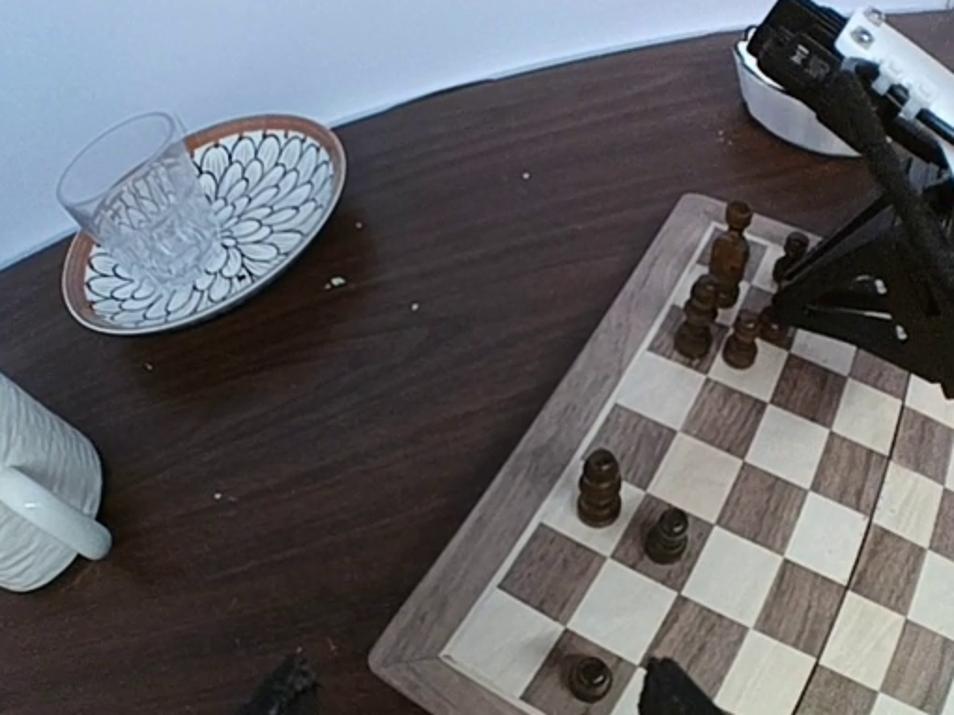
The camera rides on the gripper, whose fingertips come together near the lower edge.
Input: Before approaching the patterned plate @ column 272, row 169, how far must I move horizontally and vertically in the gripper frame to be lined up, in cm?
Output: left: 15.0 centimetres, up: 4.0 centimetres
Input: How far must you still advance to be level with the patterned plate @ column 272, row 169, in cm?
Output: 37.6 centimetres
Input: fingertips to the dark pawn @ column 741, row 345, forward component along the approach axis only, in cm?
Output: 17.0 centimetres
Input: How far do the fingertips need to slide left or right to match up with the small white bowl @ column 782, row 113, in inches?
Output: right: 7.9 inches
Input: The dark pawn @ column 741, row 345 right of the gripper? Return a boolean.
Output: true
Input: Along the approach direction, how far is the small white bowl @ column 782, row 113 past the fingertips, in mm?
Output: 338 millimetres
